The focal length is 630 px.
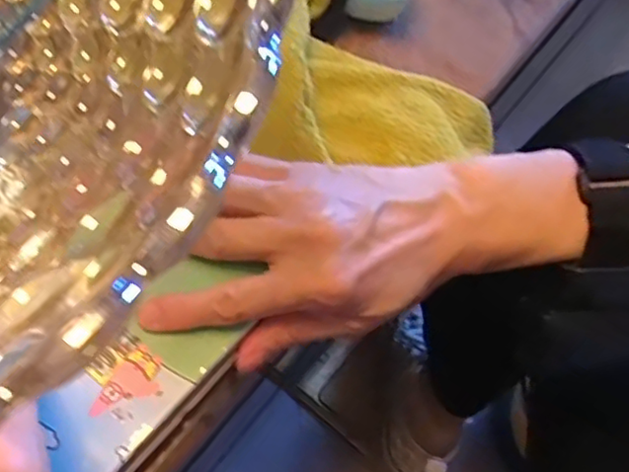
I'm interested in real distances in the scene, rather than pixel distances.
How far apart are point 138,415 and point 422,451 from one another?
1.414 feet

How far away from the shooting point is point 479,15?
40.8 centimetres

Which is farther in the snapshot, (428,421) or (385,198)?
(428,421)

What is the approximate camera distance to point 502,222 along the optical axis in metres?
0.273

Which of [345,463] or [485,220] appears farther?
[345,463]

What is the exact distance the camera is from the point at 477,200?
273 mm

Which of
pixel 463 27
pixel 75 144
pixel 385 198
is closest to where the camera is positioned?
pixel 75 144

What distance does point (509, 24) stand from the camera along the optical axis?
0.404 m

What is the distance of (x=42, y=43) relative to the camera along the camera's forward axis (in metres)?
0.211

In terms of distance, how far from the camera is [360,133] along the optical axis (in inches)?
13.03

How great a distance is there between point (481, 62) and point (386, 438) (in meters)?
0.400

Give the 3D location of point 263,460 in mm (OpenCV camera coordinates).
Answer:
(-58, 251, 681)

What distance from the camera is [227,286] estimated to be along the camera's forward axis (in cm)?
24.6

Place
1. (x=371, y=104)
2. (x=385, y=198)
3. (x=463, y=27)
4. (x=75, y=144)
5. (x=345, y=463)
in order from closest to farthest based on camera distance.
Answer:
(x=75, y=144)
(x=385, y=198)
(x=371, y=104)
(x=463, y=27)
(x=345, y=463)

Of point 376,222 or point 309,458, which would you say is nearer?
point 376,222

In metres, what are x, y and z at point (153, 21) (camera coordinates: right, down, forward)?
(-0.049, -0.065, 0.191)

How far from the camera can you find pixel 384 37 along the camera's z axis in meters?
0.384

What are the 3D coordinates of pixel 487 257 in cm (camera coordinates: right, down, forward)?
(7.2, 1.0, 27.8)

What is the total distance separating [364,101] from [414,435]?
0.388m

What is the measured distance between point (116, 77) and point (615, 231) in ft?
0.679

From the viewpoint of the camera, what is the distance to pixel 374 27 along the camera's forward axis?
381 millimetres

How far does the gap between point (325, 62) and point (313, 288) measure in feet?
0.479

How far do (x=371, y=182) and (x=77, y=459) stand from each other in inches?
6.44
